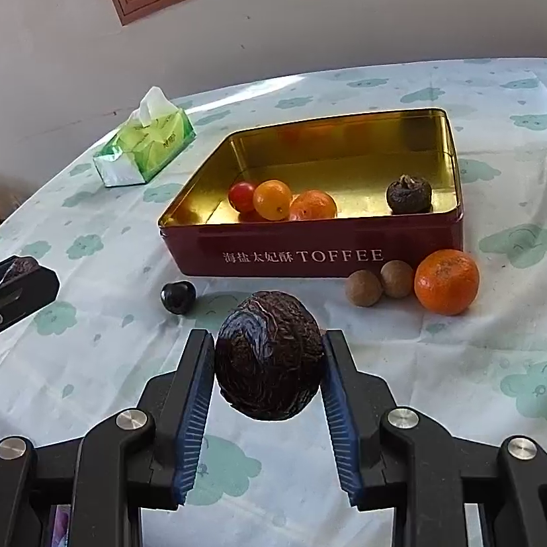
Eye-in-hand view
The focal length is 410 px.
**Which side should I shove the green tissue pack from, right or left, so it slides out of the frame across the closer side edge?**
Right

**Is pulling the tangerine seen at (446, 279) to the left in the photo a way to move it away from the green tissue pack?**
No

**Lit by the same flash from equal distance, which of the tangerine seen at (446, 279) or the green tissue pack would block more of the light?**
The green tissue pack

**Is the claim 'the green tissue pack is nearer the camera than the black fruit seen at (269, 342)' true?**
No

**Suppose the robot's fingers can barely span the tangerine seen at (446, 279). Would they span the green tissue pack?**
No

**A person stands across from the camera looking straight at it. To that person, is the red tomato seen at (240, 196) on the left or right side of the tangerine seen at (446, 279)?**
Right

